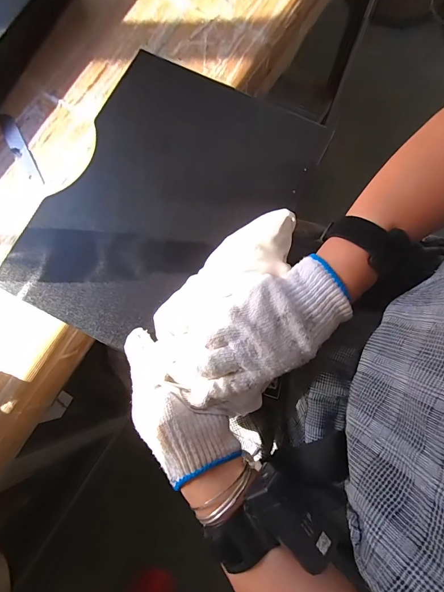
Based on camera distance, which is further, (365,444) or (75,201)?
(75,201)

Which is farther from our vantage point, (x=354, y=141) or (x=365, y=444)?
(x=354, y=141)

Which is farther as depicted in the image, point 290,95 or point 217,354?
point 290,95

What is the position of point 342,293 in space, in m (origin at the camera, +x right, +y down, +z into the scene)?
(0.097, -0.002, 0.261)

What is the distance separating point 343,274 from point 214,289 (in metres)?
0.11

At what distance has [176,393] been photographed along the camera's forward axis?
0.873 feet

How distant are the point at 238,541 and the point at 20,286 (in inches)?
11.54

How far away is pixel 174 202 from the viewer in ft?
1.09

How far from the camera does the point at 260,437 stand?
0.33 m

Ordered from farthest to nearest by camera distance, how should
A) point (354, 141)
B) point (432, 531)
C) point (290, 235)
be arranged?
point (354, 141) → point (290, 235) → point (432, 531)

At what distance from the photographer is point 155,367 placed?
0.904ft

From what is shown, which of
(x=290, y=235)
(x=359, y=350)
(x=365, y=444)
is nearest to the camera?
(x=365, y=444)

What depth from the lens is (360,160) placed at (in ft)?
4.13

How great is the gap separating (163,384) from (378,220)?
0.22 metres

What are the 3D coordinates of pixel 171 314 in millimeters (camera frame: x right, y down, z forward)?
(-44, 17, 287)

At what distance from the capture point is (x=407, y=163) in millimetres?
272

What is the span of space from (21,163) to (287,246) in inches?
11.88

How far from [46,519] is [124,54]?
1.22 m

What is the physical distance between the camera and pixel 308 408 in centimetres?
28.9

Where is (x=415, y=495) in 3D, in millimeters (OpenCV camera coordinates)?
(97, 100, 156)

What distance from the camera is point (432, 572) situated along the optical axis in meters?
0.14

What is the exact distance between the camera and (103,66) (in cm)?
39.2

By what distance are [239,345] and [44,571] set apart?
3.448ft
